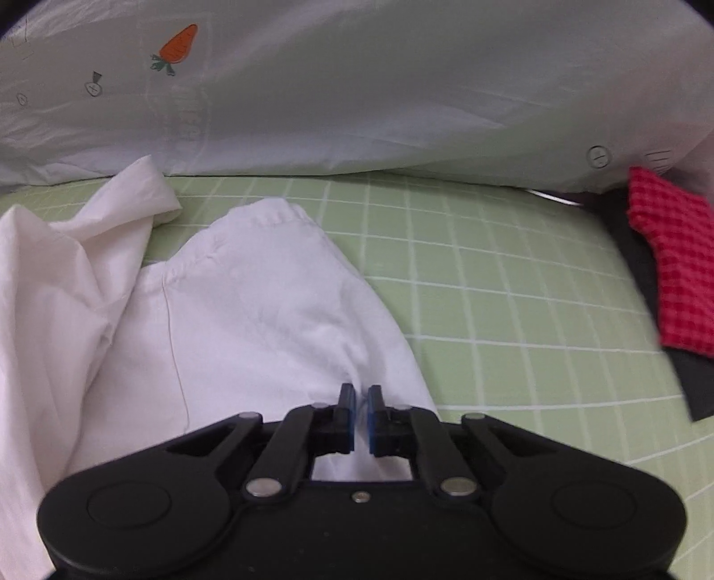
- camera depth of the point at column 563, row 330 (m): 0.210
- sheet (x, y): column 491, row 276
- camera range to the point at column 537, row 66 (m): 0.193
